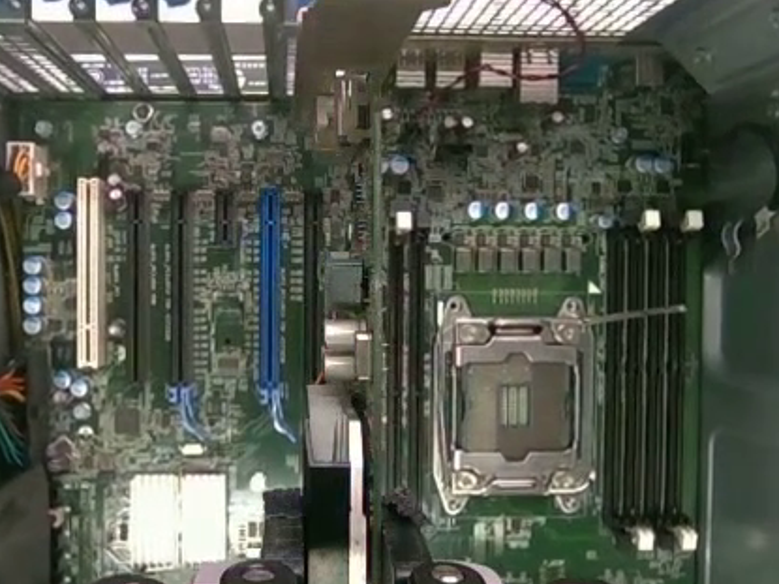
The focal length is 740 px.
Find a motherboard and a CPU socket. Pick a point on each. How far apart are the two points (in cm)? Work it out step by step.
Motherboard: at (479, 263), depth ~ 34.5 cm
CPU socket: at (513, 380), depth ~ 34.8 cm
Difference across the image ~ 5.7 cm
Depth difference = 34.8 - 34.5 = 0.3 cm
Total distance = sqrt(difference across the image**2 + depth difference**2) = sqrt(5.7**2 + 0.3**2) = 5.7 cm
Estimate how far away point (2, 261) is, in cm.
33.8
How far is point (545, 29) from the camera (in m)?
0.30
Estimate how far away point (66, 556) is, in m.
0.35
